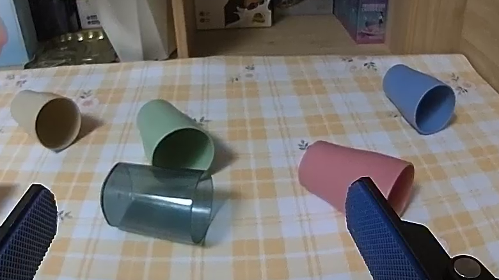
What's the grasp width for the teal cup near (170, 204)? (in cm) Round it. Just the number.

6

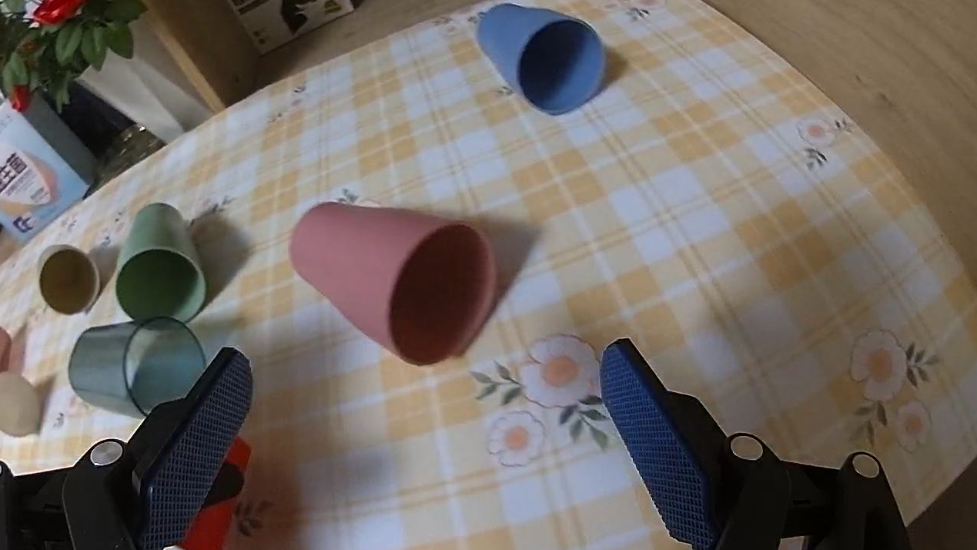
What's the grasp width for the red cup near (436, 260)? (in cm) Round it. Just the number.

6

